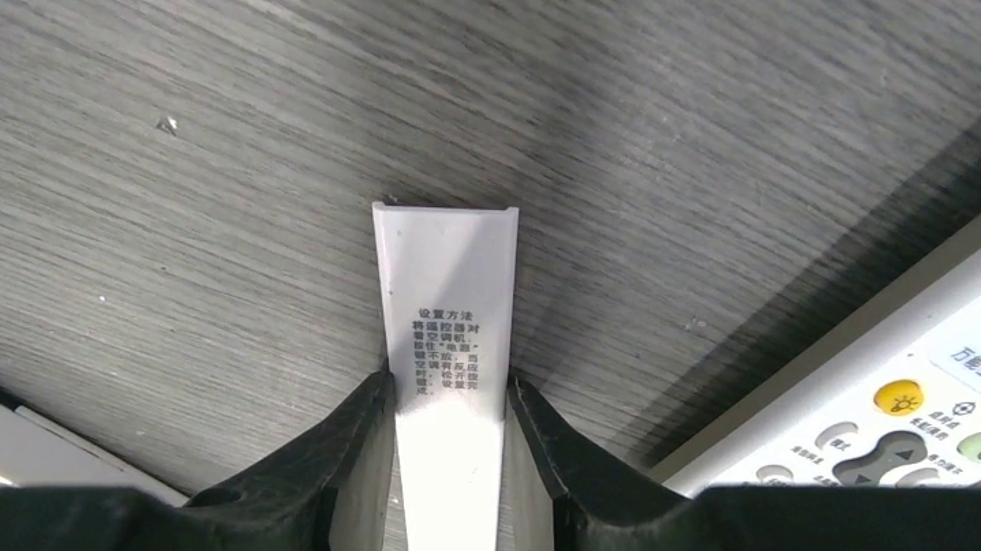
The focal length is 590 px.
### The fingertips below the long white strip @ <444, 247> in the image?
yes

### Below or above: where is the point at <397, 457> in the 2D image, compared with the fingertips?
below

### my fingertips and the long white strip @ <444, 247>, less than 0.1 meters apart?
yes

